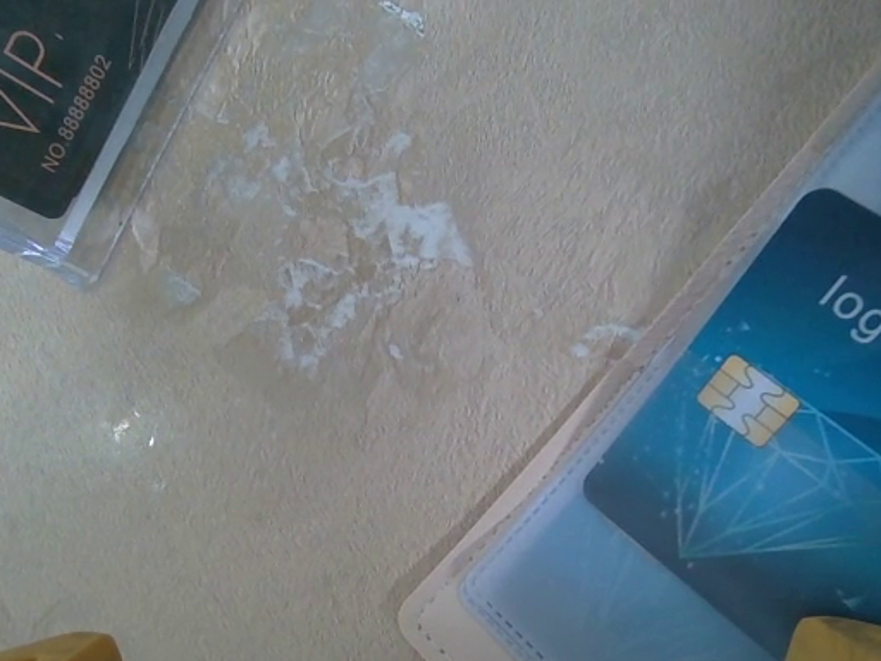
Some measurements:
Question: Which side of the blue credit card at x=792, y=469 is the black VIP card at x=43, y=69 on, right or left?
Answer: left

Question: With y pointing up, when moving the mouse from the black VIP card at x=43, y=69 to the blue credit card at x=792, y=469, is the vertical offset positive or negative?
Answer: negative

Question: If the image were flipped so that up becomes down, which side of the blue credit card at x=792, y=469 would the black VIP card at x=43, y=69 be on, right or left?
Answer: left

